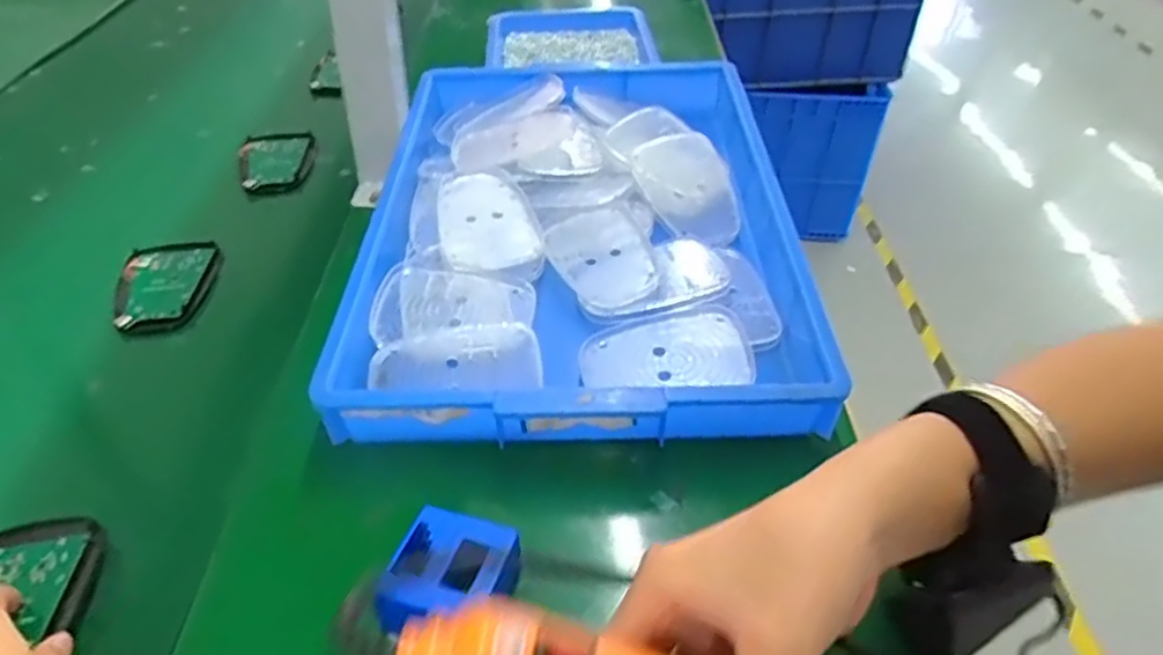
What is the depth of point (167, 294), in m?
0.530
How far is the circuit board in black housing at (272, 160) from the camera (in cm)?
66.9
